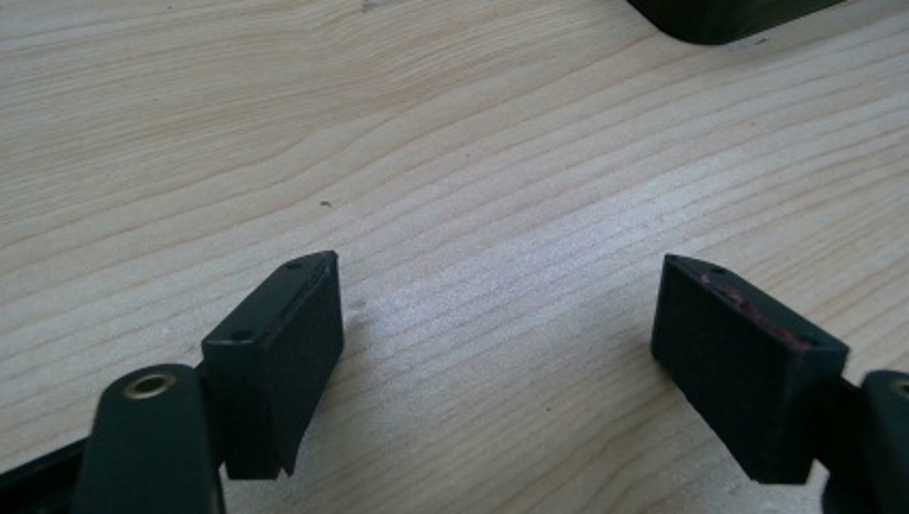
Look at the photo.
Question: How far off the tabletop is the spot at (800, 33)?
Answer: About 0 mm

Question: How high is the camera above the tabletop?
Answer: About 106 mm

